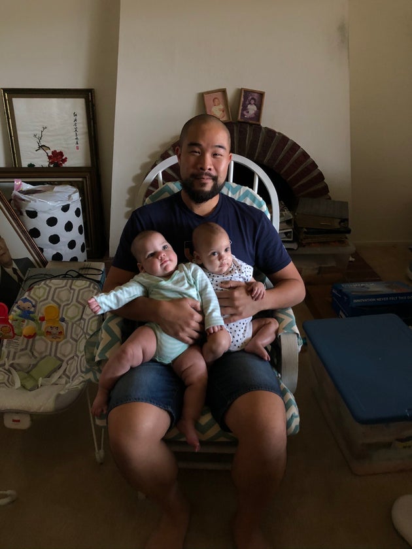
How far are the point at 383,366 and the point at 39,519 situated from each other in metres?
1.32

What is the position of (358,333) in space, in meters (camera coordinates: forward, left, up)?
(1.70, -0.64, -0.25)

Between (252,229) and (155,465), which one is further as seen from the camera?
(252,229)

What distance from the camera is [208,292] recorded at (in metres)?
1.27

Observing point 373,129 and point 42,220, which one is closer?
point 42,220

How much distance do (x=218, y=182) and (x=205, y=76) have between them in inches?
54.5

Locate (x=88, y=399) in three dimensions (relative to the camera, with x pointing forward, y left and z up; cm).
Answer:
(148, 43, -46)

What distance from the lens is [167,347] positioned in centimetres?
124

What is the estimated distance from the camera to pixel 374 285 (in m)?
2.36

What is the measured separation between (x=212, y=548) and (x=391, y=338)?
3.37ft

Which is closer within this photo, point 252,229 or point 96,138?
point 252,229

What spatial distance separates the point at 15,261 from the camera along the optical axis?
2.24 m

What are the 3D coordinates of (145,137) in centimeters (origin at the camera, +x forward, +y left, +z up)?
(251, 38, 85)

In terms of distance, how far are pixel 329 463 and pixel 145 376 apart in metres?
0.84

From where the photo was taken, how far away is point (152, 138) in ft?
8.23

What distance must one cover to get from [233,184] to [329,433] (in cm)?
109

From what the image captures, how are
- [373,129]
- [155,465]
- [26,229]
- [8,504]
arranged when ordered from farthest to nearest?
[373,129] → [26,229] → [8,504] → [155,465]

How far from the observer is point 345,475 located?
149cm

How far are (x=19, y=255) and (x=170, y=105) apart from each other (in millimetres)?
1261

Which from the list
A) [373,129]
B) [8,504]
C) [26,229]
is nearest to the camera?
[8,504]

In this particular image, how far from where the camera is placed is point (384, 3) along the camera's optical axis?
2508 millimetres

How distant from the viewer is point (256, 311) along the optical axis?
130 cm

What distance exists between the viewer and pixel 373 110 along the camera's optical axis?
277 cm
